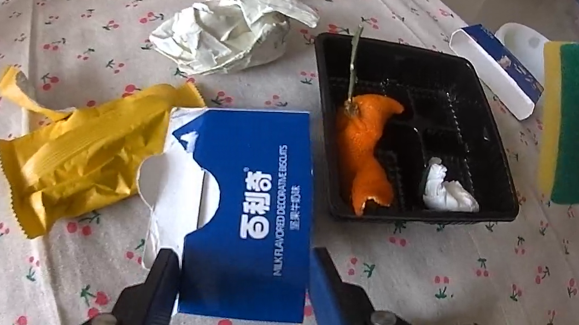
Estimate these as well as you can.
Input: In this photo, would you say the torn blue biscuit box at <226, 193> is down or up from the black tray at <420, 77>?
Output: Down
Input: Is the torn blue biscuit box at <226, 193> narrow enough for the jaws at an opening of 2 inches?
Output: No
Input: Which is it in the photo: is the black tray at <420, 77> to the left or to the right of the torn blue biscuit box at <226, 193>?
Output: Right
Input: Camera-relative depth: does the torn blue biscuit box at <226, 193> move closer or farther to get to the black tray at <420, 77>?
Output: Farther
